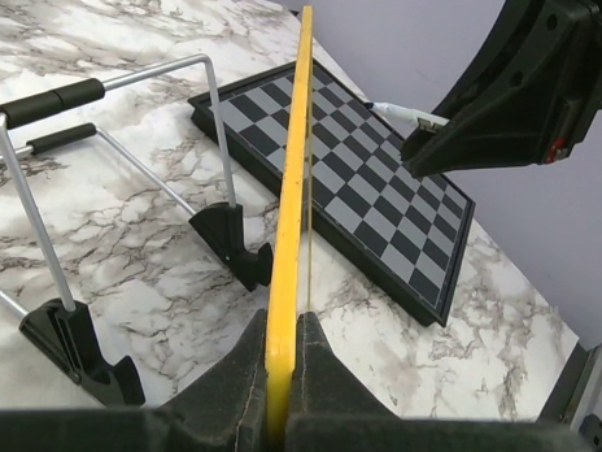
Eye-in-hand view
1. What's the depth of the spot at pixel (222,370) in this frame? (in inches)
3.9 inches, roughly.
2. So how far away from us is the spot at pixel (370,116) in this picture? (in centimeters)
It's 71.5 centimeters away.
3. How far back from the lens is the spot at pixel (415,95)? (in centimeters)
About 83.2 centimeters from the camera.
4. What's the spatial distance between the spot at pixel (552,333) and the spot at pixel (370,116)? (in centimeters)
approx 37.7 centimeters
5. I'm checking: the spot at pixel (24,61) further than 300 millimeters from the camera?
yes
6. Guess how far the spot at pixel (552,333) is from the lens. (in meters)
The depth is 0.645 meters.
